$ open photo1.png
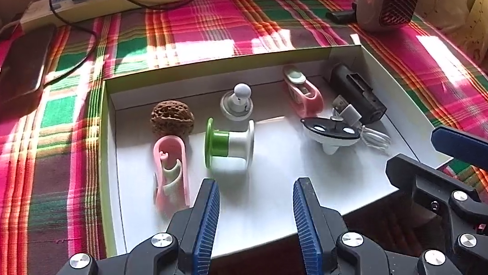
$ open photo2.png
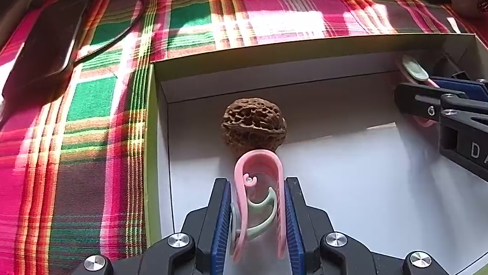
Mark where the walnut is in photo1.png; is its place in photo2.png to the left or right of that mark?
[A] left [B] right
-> B
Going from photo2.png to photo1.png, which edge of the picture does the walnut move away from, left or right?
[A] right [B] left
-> A
